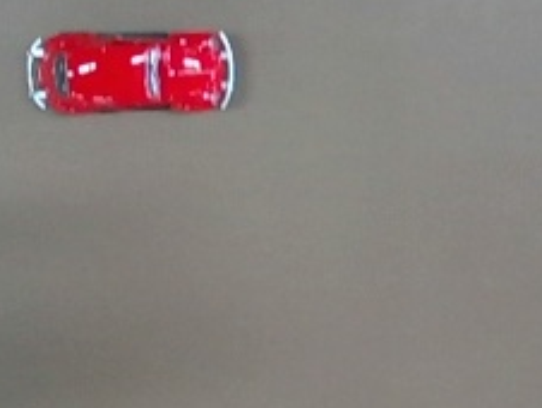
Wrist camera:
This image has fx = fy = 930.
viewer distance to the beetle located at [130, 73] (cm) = 51
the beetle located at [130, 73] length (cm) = 12
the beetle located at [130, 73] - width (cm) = 4
